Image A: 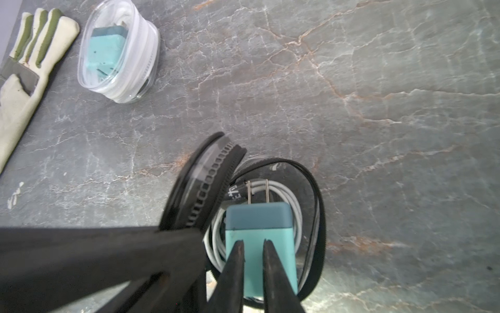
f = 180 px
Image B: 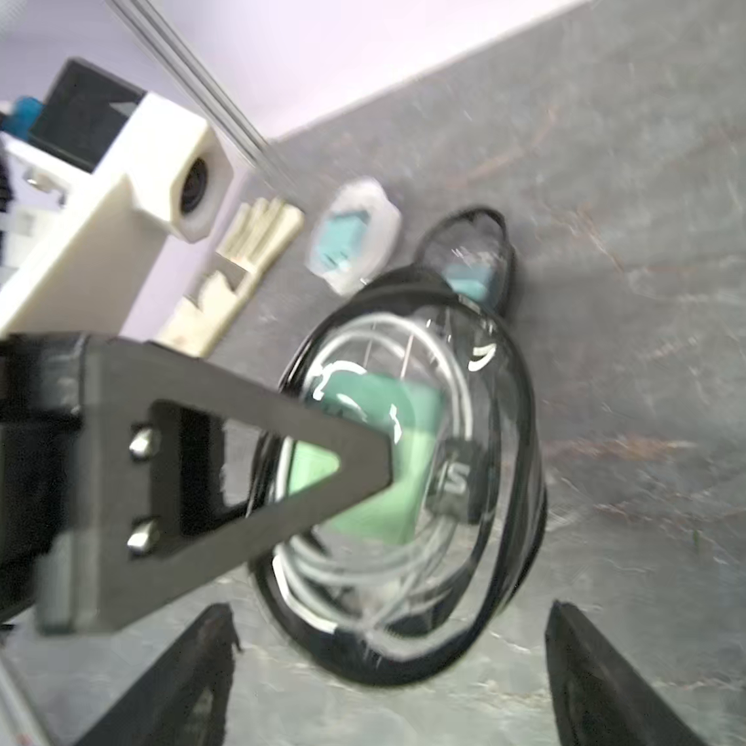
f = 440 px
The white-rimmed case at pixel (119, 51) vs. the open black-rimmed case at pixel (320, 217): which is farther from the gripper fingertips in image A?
the white-rimmed case
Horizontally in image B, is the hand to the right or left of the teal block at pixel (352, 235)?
right
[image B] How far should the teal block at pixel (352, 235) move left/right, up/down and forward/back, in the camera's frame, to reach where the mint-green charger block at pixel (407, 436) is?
3.6 centimeters right, 13.6 centimeters down, 27.8 centimeters back
